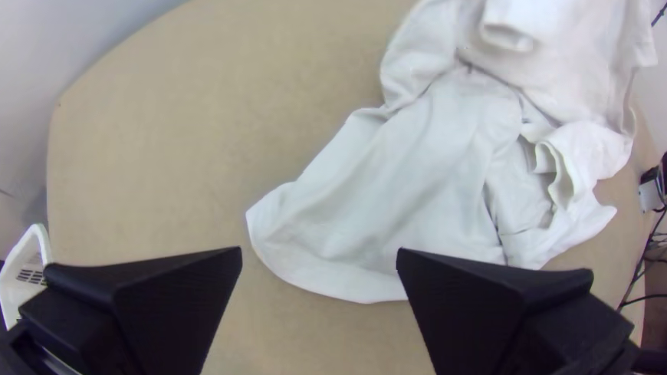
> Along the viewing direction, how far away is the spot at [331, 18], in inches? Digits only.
11
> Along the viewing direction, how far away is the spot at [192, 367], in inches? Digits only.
2
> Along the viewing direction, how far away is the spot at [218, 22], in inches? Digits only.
11
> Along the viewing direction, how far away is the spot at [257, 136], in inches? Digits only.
10
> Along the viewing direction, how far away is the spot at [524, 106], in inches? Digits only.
8
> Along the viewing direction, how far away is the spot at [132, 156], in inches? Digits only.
9
